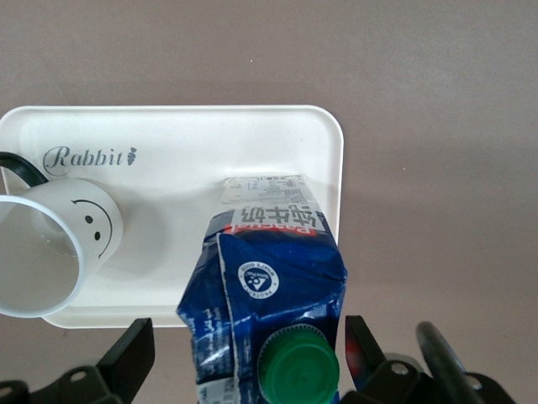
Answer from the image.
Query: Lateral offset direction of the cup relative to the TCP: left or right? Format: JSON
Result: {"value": "left"}
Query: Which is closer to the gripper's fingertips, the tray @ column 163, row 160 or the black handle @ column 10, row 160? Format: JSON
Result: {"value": "tray"}
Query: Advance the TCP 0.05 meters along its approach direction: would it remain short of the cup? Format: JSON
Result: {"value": true}
